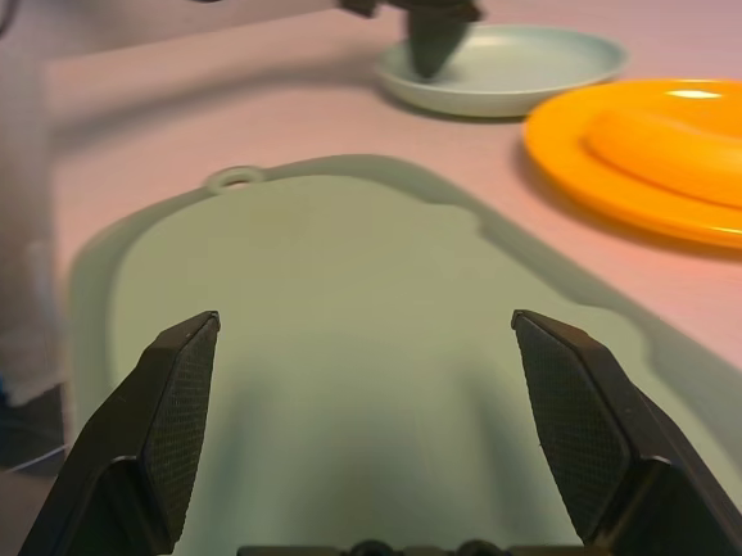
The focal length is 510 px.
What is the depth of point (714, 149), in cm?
22.7
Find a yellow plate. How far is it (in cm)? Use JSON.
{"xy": [706, 105], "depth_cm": 31.0}
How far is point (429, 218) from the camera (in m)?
0.252
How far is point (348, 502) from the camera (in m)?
0.145
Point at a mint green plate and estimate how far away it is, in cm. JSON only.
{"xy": [506, 68], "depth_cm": 39.6}
